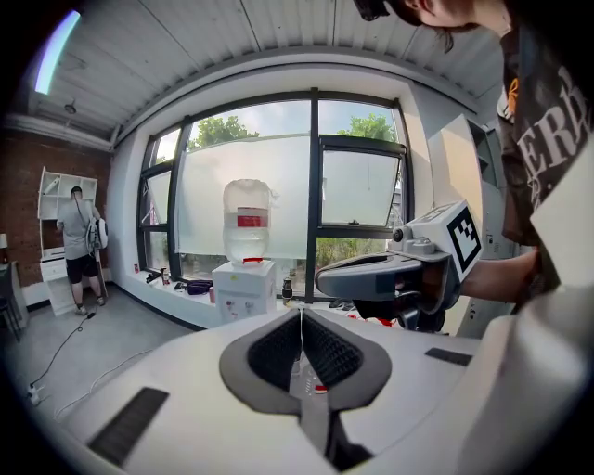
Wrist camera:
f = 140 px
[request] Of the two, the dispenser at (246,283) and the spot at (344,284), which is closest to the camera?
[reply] the spot at (344,284)
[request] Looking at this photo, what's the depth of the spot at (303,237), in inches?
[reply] 50.3 inches
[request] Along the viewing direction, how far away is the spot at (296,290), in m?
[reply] 1.345 metres
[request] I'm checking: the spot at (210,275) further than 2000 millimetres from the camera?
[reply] no
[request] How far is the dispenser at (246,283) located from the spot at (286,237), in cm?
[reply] 69.2 centimetres
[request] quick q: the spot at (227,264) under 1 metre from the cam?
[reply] yes
